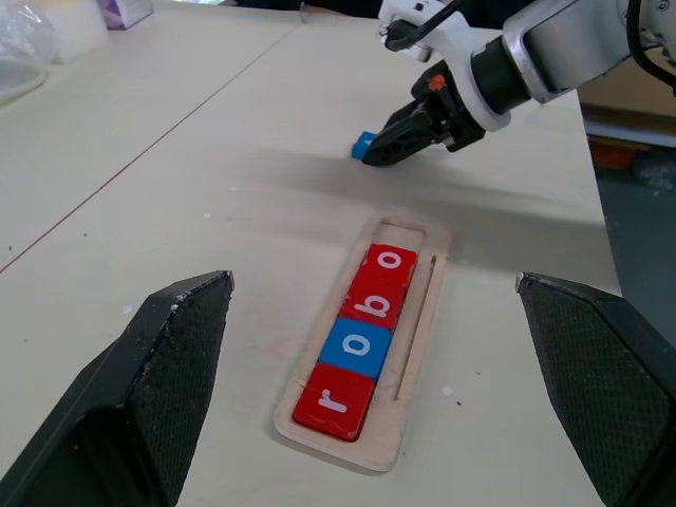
The wooden tray at pixel column 417, row 350 sits 21.9 centimetres from the camera.
Of the surface at column 390, row 303 and the surface at column 578, row 411, the camera is closer to the surface at column 578, row 411.
The distance of the surface at column 564, row 381 from the wooden tray at pixel column 417, row 350 is about 13.9 centimetres.
Straight-line distance, the surface at column 281, row 372 to the surface at column 390, row 303: 7.2 centimetres.
